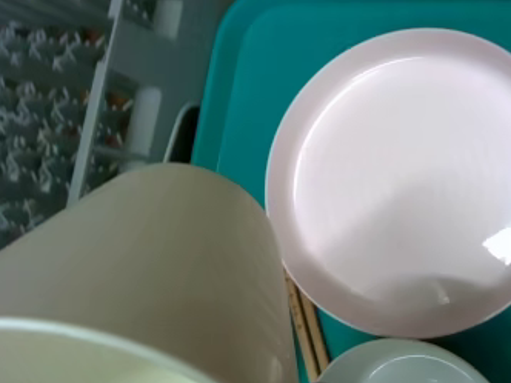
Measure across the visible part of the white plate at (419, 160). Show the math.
True size ≈ 18.5 cm
Edge pixels: (373, 38), (468, 326)
Apparent size = √((468 − 373)² + (326 − 38)²) = 303 px
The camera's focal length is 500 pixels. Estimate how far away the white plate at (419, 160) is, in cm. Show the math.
Depth = focal length × true size / apparent size = 500 × 18.5 / 303 = 30.5 cm
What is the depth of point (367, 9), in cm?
34.0
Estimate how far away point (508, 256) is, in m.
0.279
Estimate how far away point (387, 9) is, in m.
0.333
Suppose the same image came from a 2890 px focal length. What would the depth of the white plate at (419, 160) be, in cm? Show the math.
Depth = focal length × true size / apparent size = 2890 × 18.5 / 303 = 176.5 cm
